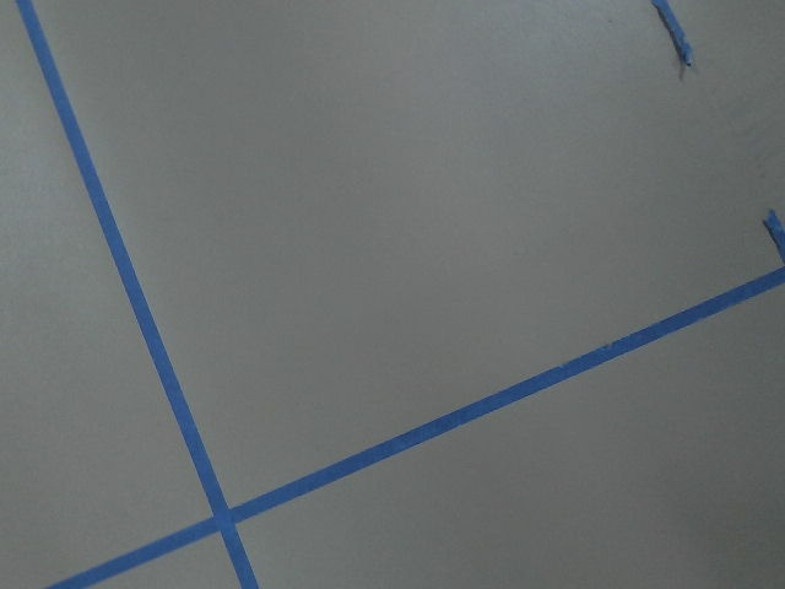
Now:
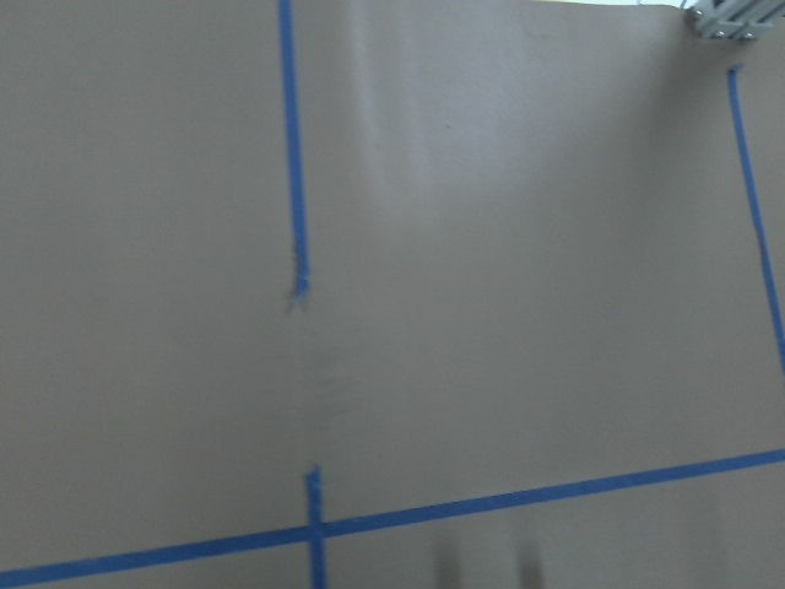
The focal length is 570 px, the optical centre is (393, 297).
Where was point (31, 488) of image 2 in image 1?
[470, 328]
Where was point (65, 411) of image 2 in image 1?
[470, 250]
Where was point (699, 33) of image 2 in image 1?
out of view
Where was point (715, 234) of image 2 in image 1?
out of view
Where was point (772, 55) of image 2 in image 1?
out of view
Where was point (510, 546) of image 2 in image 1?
out of view
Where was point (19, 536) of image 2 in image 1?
[477, 372]
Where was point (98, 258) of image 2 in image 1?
[438, 101]
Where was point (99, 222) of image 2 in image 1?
[425, 67]
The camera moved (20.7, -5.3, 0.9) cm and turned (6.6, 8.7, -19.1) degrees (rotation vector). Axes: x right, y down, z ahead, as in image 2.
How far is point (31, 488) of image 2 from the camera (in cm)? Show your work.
Match in image 1: (470, 328)
Lens distortion: small
With the camera's turn undone = (470, 328) rotated by (-6.6, -8.7, 19.1) degrees = (360, 402)
Disparity in x = 360 - 31 = 329 px
Pixels from centre = 360 - 393 = -33 px
Depth = (focal length * move right - pixels from centre * move ahead) / disparity = (570 * 20.7 - (-33) * 0.9) / 329 = (11799 - (-29.7)) / 329 = 11828.7 / 329 = 36.0 cm
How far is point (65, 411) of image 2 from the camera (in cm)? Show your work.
Match in image 1: (470, 250)
Lens distortion: small
With the camera's turn undone = (470, 250) rotated by (-6.6, -8.7, 19.1) degrees = (385, 328)
Disparity in x = 385 - 65 = 320 px
Pixels from centre = 385 - 393 = -8 px
Depth = (focal length * move right - pixels from centre * move ahead) / disparity = (570 * 20.7 - (-8) * 0.9) / 320 = (11799 - (-7.2)) / 320 = 11806.2 / 320 = 36.9 cm
